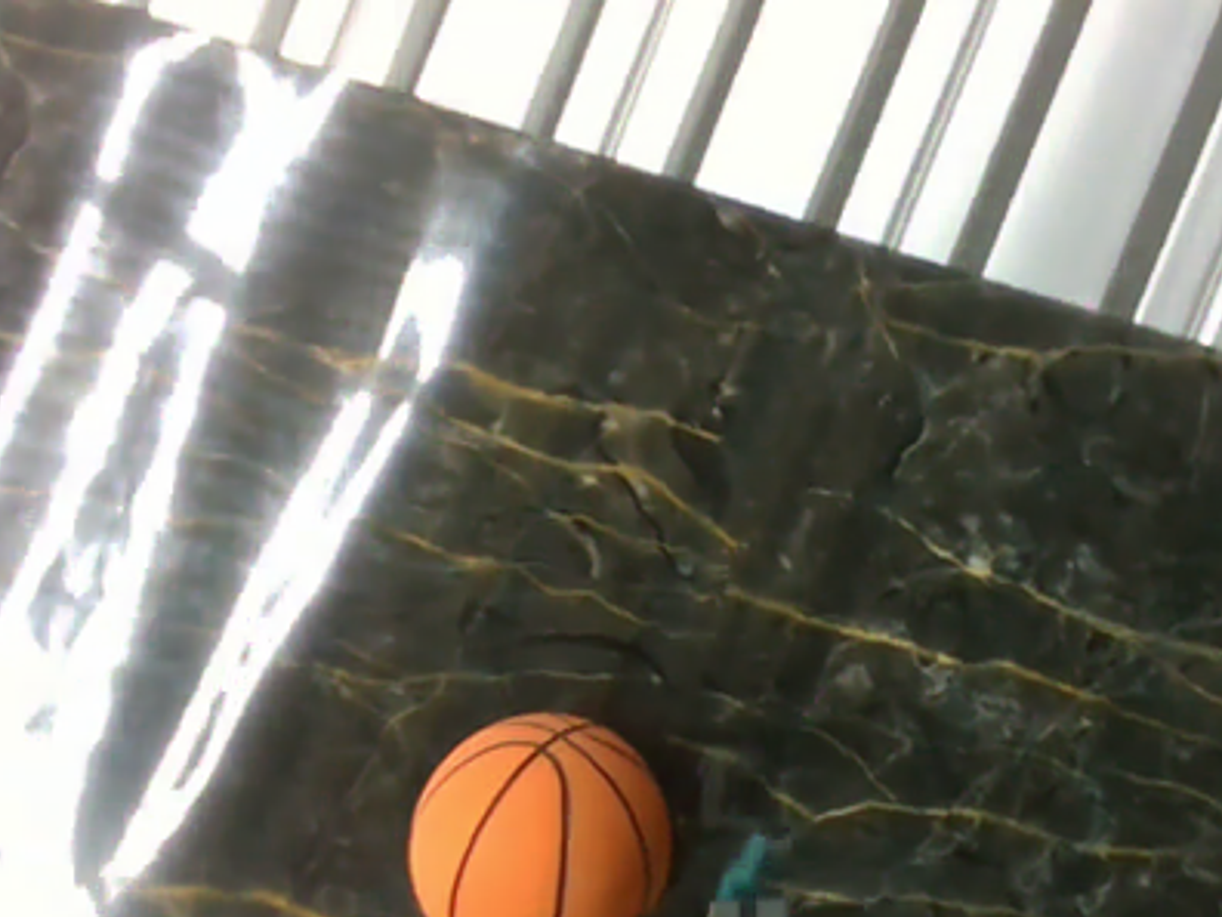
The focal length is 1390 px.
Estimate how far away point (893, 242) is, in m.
0.36
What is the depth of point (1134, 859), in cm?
34.7
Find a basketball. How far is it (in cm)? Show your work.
Location: (541, 816)
Edges: (411, 884), (659, 791)
Apparent span = √((659 - 411)² + (884 - 791)²) = 265 px
Actual span ≈ 5.8 cm
Depth = focal length · actual span / apparent span = 1390 · 5.8 / 265 = 30.4 cm
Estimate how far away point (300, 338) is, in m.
0.37
